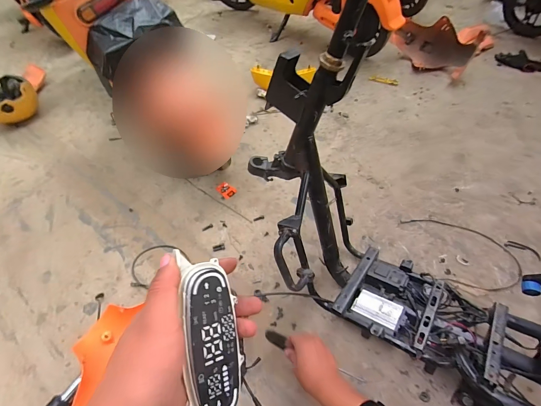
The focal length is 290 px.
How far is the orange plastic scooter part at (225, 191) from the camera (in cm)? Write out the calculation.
Opposite edges: (221, 183), (232, 196)
Real size: about 6.4 cm
Apparent size = sqrt((232 - 221)^2 + (196 - 183)^2) = 17 px
Depth = focal length * real size / apparent size = 290 * 6.4 / 17 = 109.2 cm
